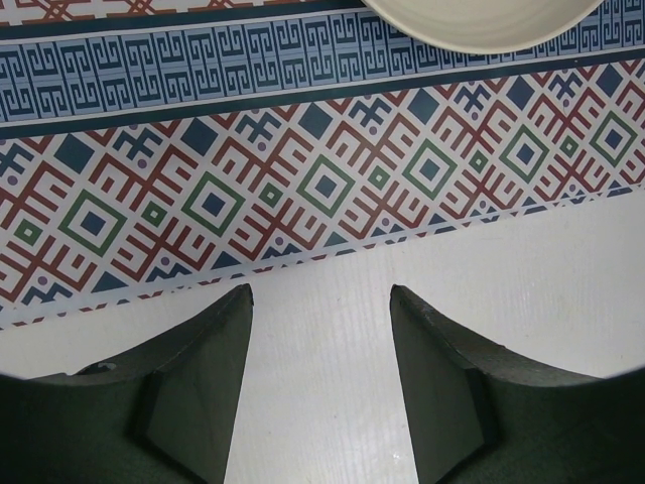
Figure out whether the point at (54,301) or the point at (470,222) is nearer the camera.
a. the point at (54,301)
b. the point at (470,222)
a
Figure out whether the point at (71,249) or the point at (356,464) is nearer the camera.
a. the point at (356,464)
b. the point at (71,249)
b
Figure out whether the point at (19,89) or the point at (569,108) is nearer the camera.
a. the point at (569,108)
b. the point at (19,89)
b
